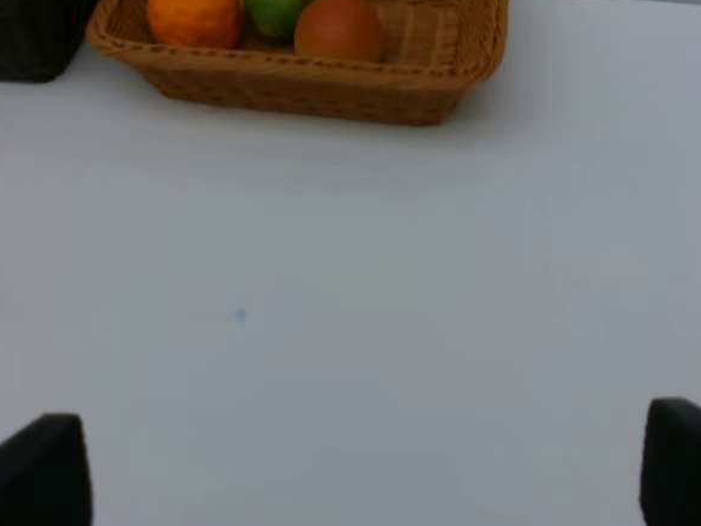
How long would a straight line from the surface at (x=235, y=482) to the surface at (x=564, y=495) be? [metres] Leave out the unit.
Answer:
0.167
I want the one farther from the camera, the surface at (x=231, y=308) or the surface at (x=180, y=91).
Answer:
surface at (x=180, y=91)
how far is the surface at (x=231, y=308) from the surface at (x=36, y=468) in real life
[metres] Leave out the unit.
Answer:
0.346
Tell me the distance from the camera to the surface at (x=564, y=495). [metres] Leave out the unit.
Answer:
0.368
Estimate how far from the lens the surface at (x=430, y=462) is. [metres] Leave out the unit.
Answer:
0.381
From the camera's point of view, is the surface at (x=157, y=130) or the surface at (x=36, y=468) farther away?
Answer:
surface at (x=157, y=130)
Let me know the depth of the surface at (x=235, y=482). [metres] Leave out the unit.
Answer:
0.377
